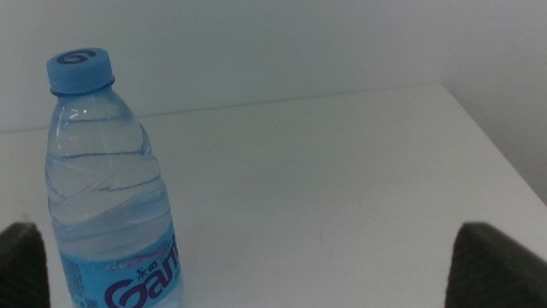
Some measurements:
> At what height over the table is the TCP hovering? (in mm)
~186 mm
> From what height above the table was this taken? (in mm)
~262 mm
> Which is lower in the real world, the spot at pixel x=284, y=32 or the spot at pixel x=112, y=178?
The spot at pixel x=284, y=32
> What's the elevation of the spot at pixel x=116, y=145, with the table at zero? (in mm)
~115 mm
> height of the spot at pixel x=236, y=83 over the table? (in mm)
~25 mm
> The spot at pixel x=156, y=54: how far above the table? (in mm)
~65 mm
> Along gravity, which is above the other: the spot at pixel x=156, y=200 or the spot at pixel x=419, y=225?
The spot at pixel x=156, y=200
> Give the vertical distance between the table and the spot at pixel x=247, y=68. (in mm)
~39 mm
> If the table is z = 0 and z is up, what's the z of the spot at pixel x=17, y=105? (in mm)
~27 mm
